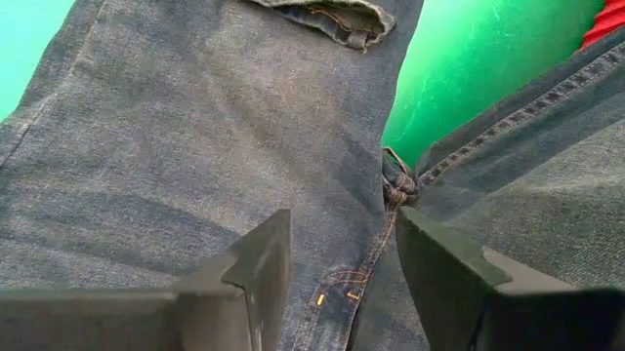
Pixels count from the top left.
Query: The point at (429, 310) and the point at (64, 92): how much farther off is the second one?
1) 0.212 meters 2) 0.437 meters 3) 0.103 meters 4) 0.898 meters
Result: 3
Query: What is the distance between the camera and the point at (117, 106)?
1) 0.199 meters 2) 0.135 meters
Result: 1
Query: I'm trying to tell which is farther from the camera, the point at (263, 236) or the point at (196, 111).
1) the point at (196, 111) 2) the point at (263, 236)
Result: 1
